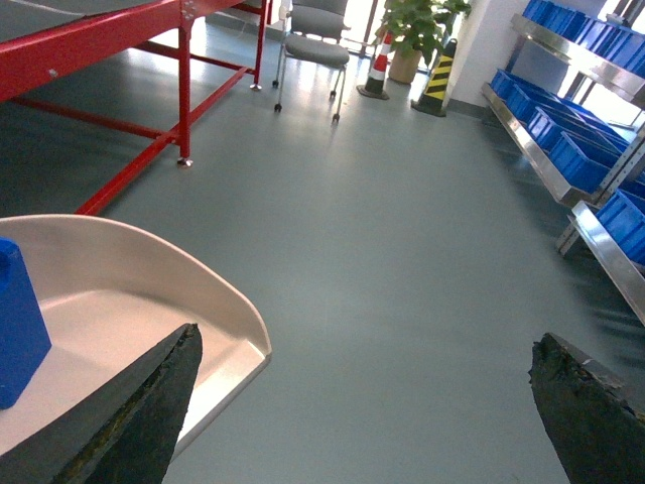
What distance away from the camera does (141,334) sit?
0.26 metres

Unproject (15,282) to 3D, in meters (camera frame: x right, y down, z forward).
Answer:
(-0.161, 0.016, 0.205)

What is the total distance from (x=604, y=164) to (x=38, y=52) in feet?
8.59

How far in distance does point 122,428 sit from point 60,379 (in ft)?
0.68

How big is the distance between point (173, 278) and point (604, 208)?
2238 mm

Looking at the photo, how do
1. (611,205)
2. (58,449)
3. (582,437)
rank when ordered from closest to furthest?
(58,449) → (582,437) → (611,205)

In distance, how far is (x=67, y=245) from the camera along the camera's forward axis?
262 millimetres

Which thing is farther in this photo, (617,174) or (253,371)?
(617,174)

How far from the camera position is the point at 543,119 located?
2690 millimetres

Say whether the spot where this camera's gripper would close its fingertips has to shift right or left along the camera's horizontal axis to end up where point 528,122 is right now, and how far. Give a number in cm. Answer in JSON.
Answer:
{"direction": "right", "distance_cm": 145.4}

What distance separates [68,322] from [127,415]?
232mm

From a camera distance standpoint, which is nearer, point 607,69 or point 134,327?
point 134,327

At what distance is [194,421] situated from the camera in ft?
0.71

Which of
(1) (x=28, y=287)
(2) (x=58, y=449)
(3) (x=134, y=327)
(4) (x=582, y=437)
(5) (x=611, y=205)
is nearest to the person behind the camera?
(2) (x=58, y=449)

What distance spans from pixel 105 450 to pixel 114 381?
0.01m

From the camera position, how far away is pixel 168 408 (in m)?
0.08

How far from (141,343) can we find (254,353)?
0.07 metres

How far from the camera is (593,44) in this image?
2.33 meters

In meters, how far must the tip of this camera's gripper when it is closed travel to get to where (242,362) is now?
0.17

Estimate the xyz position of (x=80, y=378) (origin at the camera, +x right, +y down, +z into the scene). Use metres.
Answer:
(-0.145, 0.074, 0.233)

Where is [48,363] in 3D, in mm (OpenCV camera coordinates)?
(-166, 66, 236)

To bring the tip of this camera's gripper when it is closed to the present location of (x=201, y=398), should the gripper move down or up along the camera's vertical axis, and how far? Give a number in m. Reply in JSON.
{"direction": "down", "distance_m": 0.060}

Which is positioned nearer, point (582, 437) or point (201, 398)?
point (582, 437)

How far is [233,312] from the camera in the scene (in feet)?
0.88

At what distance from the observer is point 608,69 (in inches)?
83.53

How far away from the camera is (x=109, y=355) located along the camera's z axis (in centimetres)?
24.8

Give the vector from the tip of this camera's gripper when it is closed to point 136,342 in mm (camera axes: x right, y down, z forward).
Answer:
(-133, 35, 157)
